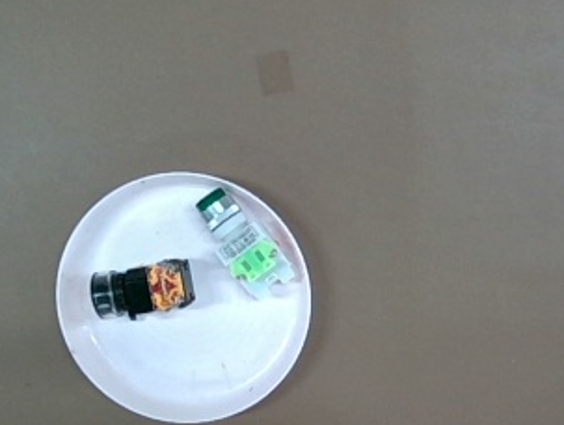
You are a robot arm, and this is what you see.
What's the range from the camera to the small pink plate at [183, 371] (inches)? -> around 21.9 in
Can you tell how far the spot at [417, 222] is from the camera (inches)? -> around 21.0 in
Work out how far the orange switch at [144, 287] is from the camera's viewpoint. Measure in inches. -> around 20.8 in
